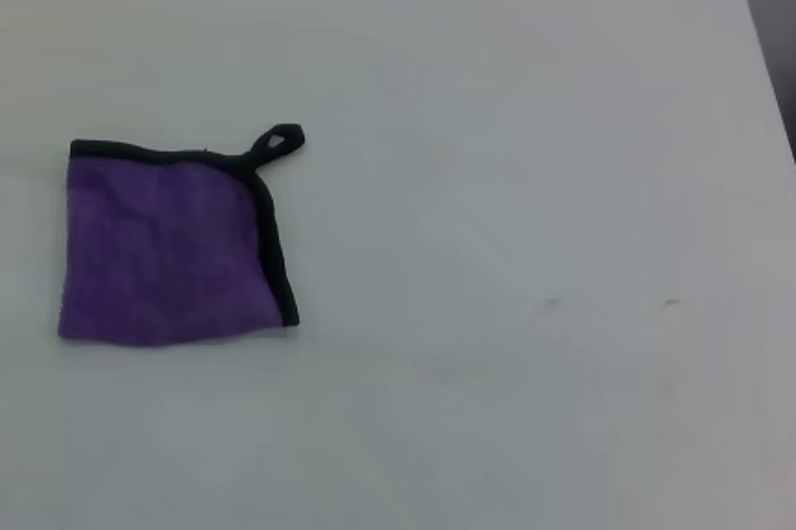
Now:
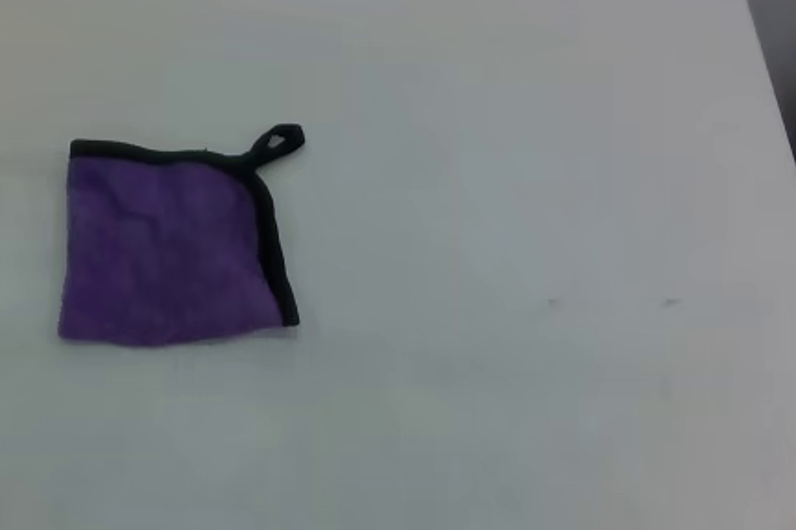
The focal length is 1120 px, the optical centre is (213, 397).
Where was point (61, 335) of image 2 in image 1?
[61, 335]
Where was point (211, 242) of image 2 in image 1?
[211, 243]
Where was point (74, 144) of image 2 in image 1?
[74, 145]
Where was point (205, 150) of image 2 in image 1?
[205, 150]
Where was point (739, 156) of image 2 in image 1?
[739, 156]
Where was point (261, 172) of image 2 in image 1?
[261, 172]
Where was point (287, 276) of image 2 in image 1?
[287, 276]
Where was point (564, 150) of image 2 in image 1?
[564, 150]
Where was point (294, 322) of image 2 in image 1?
[294, 322]
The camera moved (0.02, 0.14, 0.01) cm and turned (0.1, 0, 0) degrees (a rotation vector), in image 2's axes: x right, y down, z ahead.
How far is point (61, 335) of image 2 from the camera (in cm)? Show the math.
In image 1: (61, 335)
Lens distortion: small
With the camera's turn undone = (61, 335) rotated by (-0.1, 0, 0) degrees = (61, 337)
Disparity in y = 337 - 335 = 2 px, too small to triangulate
Depth ≈ 55.0 cm
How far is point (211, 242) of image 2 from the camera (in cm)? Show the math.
In image 1: (211, 243)
Lens distortion: small
With the camera's turn undone = (211, 243) rotated by (-0.1, 0, 0) degrees = (211, 245)
Disparity in y = 245 - 242 = 3 px, too small to triangulate
Depth ≈ 56.7 cm
